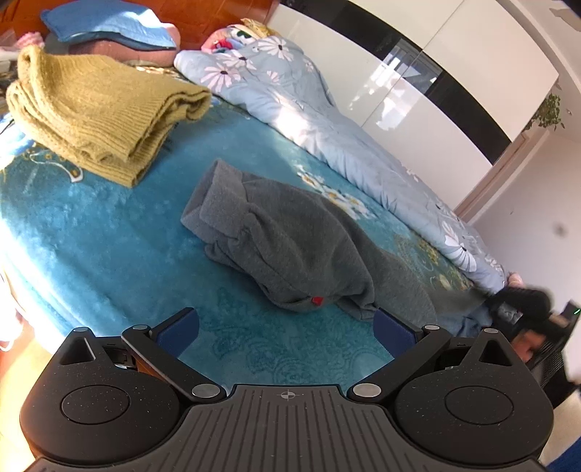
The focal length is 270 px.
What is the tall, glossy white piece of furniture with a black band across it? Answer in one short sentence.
It looks like a wardrobe.
Measure the straight-line distance from the surface at (322, 123) to the bed located at (90, 225).
83.9 centimetres
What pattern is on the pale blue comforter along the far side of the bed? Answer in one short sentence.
It has a pattern of white daisy-like flowers.
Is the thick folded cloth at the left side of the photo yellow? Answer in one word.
Yes
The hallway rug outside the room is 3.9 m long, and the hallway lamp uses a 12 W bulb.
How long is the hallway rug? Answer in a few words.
3.9 m long
